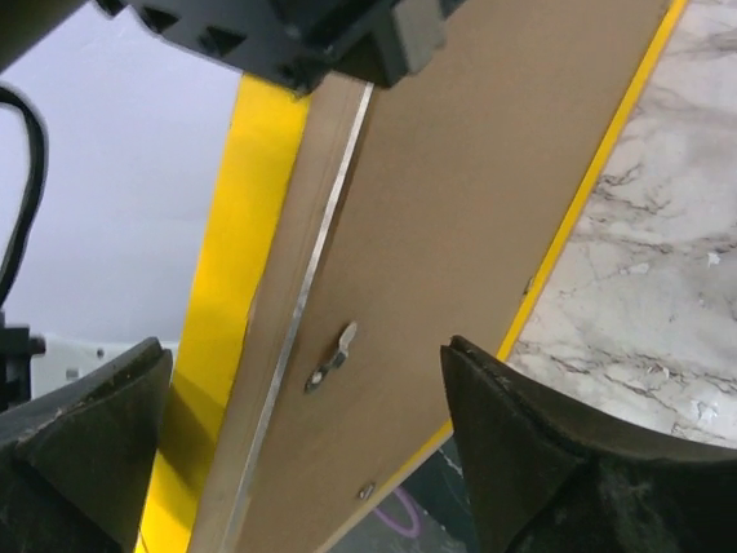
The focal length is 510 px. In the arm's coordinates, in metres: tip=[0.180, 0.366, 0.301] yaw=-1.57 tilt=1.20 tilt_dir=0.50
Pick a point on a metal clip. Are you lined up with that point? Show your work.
Metal clip: at (349, 331)
Spot straight below the gripper: (312, 349)
Offset right in the image ≈ -0.002 m
Offset up in the image ≈ 0.005 m
Image right, in the arm's axes = (cos(yaw), sin(yaw)) = (cos(-1.57), sin(-1.57)) = (0.001, -1.000)
Image up, in the arm's axes = (-sin(yaw), cos(yaw)) = (1.000, 0.001)
Move = offset right · image right + offset up · image up = -0.002 · (0.001, -1.000) + 0.005 · (1.000, 0.001) = (0.005, 0.002) m
Target = tip + move = (0.180, 0.366) + (0.005, 0.002) = (0.185, 0.368) m
Distance to move = √(0.005² + 0.002²) = 0.005 m
Lined up (within 0.02 m)? 0.005 < 0.02, so yes
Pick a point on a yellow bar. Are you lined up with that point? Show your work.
Yellow bar: at (269, 118)
Spot straight below the gripper: (312, 349)
Offset right in the image ≈ 0.032 m (measured parallel to the ground, though from here the point appears left of the landing spot)
Offset up in the image ≈ 0.051 m
Image right, in the arm's axes = (cos(yaw), sin(yaw)) = (cos(-1.57), sin(-1.57)) = (0.001, -1.000)
Image up, in the arm's axes = (-sin(yaw), cos(yaw)) = (1.000, 0.001)
Move = offset right · image right + offset up · image up = 0.032 · (0.001, -1.000) + 0.051 · (1.000, 0.001) = (0.051, -0.032) m
Target = tip + move = (0.180, 0.366) + (0.051, -0.032) = (0.231, 0.334) m
Distance to move = √(0.051² + (-0.032)²) = 0.060 m
Lined up (within 0.02 m)? 0.060 ≥ 0.02, so no
